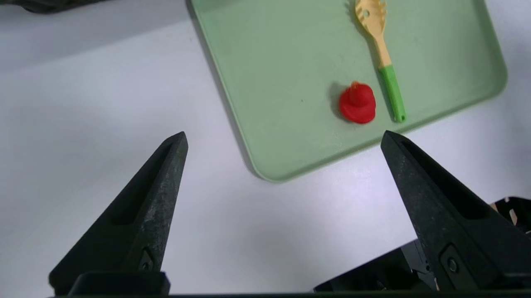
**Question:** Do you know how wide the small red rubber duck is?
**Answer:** 45 mm or so.

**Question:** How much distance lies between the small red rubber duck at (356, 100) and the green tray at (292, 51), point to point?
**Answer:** The distance is about 103 mm.

